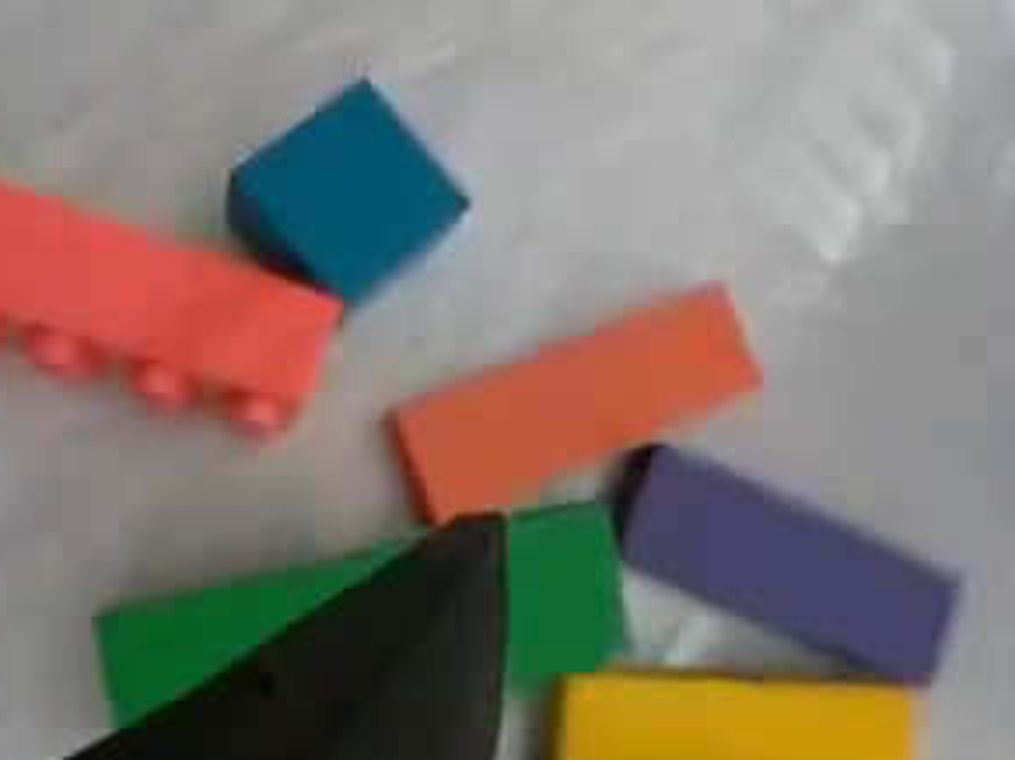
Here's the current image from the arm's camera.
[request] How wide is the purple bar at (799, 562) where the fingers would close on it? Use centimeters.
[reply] 2.6 centimeters.
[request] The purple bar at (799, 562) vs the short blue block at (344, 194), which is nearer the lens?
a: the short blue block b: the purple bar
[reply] a: the short blue block
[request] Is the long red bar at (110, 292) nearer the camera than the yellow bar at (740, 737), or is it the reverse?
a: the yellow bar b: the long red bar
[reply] b: the long red bar
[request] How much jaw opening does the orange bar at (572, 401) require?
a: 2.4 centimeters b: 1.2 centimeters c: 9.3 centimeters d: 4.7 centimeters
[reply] a: 2.4 centimeters
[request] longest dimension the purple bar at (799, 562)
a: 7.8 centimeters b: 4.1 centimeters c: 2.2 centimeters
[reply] a: 7.8 centimeters
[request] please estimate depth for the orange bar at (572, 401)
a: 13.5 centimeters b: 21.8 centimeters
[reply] b: 21.8 centimeters
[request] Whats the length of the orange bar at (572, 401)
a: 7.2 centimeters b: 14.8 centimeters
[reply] a: 7.2 centimeters
